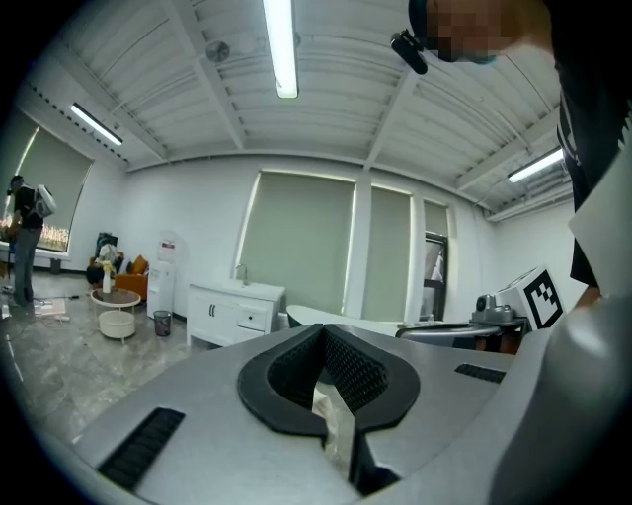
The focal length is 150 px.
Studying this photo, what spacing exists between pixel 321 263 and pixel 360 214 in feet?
2.925

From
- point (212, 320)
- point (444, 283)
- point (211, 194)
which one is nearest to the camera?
point (212, 320)

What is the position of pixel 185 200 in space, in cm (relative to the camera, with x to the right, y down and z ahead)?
(-217.2, -82.5, 186.2)

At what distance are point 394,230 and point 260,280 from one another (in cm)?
207.6

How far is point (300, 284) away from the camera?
1940mm

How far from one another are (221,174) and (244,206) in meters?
0.777

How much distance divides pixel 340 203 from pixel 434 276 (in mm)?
2142

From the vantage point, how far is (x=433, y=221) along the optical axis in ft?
7.382

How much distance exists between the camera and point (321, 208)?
2091mm

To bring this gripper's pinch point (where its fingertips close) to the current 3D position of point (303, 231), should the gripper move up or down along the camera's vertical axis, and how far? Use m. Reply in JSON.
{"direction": "up", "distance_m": 0.334}

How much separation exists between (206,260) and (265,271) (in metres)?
0.856

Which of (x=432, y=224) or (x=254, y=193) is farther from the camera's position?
(x=432, y=224)

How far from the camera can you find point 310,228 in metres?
2.043

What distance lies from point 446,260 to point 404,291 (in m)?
1.113

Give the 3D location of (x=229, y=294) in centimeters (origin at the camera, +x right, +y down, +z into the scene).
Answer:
(-87.3, 41.8, 129.3)

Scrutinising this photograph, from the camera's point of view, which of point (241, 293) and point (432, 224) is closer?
point (241, 293)

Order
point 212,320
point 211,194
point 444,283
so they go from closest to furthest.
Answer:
point 212,320, point 211,194, point 444,283

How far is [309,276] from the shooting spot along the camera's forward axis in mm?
1961

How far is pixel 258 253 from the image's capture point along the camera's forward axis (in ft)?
6.398

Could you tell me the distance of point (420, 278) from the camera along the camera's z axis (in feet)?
6.312

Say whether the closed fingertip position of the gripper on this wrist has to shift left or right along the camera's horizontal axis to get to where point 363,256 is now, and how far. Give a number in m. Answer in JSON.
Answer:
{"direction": "right", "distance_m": 0.589}

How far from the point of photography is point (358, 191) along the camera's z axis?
6.799 ft

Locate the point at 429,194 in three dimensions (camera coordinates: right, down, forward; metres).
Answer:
(1.865, -0.971, 2.121)

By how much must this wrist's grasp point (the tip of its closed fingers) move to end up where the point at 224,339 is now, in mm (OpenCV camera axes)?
(-970, 844, 1124)

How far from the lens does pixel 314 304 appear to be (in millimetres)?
1920

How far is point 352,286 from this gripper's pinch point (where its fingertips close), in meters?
1.867

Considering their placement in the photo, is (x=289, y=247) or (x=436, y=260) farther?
(x=436, y=260)
